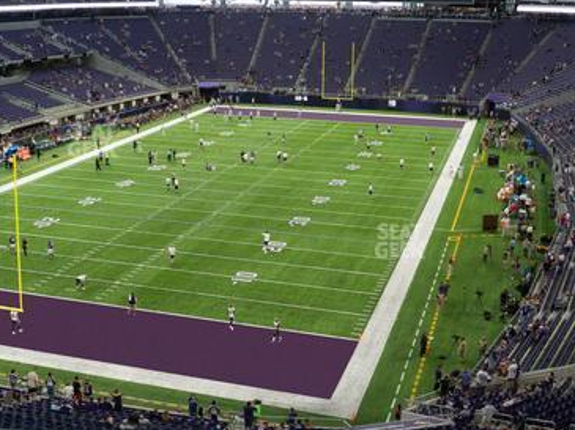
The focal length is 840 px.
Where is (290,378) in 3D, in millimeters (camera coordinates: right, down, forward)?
(68, 4206, 21878)

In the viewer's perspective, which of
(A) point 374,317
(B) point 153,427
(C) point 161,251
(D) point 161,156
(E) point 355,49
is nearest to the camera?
(B) point 153,427

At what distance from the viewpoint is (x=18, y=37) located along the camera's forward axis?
59.7 meters

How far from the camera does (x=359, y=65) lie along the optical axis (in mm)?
67727

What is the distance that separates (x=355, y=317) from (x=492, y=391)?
20.1ft

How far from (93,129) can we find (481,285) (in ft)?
103

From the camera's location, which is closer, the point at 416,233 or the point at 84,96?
the point at 416,233

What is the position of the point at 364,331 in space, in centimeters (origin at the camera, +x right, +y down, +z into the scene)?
(221, 335, 2456)

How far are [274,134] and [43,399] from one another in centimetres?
3427

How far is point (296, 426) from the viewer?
60.6 ft

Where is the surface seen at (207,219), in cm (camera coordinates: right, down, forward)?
(-333, 19, 3466)

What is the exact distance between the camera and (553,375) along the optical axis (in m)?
20.2

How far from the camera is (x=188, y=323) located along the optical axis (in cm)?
2490

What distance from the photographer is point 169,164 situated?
144 feet

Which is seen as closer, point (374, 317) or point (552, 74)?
point (374, 317)

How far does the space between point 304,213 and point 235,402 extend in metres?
15.9

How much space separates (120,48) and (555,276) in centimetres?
4851

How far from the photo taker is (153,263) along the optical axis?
2957cm

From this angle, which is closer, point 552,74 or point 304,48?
point 552,74

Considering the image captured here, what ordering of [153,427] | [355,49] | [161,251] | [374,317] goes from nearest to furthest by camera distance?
1. [153,427]
2. [374,317]
3. [161,251]
4. [355,49]

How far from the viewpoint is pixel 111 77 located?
62.8 metres

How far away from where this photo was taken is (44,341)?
77.9 ft

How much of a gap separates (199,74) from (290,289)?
143 ft
